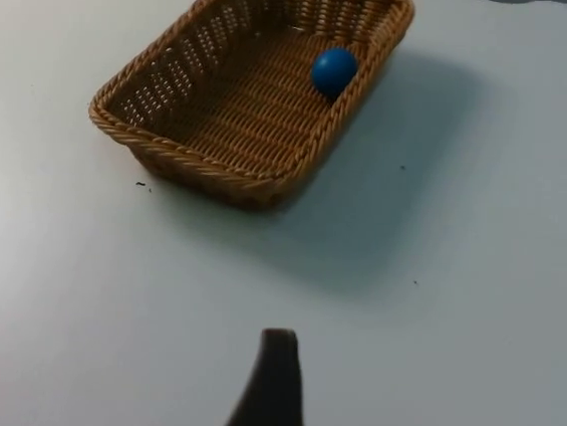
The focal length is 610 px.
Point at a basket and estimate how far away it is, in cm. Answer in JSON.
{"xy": [218, 110], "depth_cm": 57.4}
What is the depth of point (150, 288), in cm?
45.8
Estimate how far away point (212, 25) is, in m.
0.60
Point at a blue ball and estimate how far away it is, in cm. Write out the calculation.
Position in the image: (333, 70)
Edges: (317, 90), (348, 51)
Apparent size = √((348 − 317)² + (90 − 51)²) = 50 px
Physical size ≈ 4.4 cm
Depth = focal length × physical size / apparent size = 610 × 4.4 / 50 = 53.7 cm
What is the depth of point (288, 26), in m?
0.66
